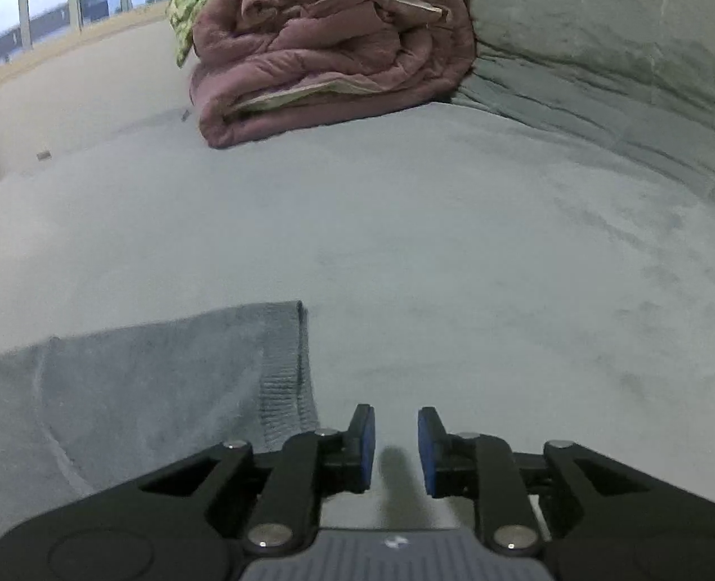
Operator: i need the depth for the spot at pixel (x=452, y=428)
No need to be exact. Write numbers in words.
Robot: One hundred seventy-three millimetres
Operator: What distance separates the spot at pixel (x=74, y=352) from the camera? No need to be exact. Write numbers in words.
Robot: Two hundred thirty-three millimetres
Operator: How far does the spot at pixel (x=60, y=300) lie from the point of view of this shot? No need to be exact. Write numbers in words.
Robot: Three hundred millimetres
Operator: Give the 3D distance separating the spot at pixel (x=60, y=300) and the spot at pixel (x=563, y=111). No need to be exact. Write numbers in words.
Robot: Six hundred thirty millimetres
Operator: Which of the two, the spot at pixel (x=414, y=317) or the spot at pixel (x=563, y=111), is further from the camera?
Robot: The spot at pixel (x=563, y=111)
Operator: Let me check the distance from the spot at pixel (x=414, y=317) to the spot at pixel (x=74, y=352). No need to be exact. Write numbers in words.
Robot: Two hundred twenty-five millimetres
